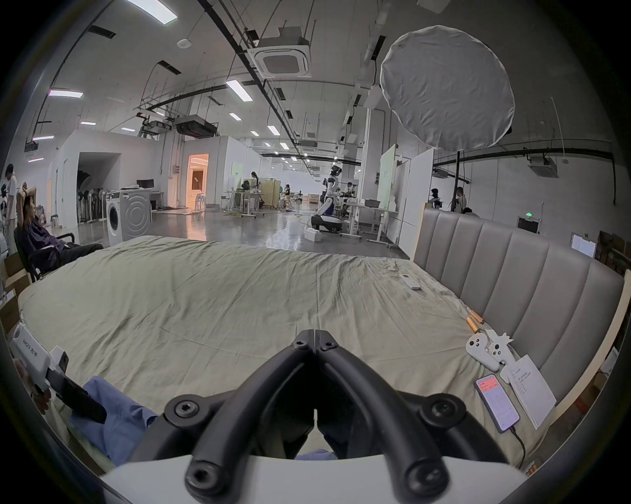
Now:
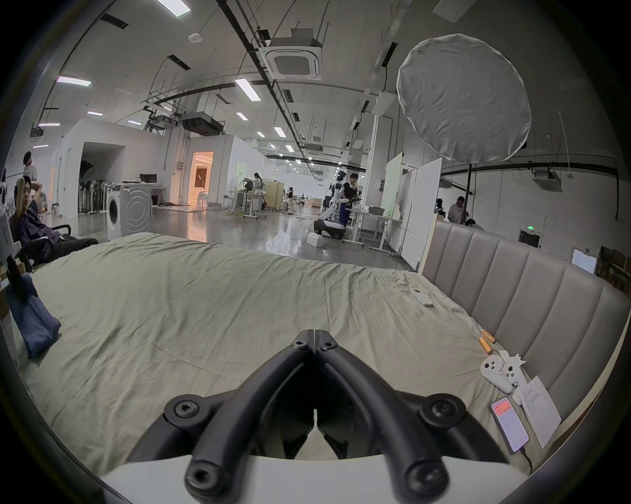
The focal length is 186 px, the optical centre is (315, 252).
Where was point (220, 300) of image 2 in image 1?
[220, 289]
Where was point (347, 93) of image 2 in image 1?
[339, 88]
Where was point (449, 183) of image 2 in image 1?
[445, 173]
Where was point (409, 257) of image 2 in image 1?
[406, 247]
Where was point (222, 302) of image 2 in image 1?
[222, 290]
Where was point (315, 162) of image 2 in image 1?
[311, 158]
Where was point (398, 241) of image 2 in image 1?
[395, 232]
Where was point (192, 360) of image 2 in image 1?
[194, 338]
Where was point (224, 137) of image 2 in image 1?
[218, 138]
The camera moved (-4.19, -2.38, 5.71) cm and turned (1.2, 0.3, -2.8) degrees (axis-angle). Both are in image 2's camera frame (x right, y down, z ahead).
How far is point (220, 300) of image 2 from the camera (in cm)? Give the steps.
In image 1: (220, 289)
Lens distortion: too large to triangulate
Estimated depth: about 49.8 cm
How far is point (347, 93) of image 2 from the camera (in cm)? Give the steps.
In image 1: (339, 88)
Lens distortion: too large to triangulate
Estimated depth: about 480.3 cm
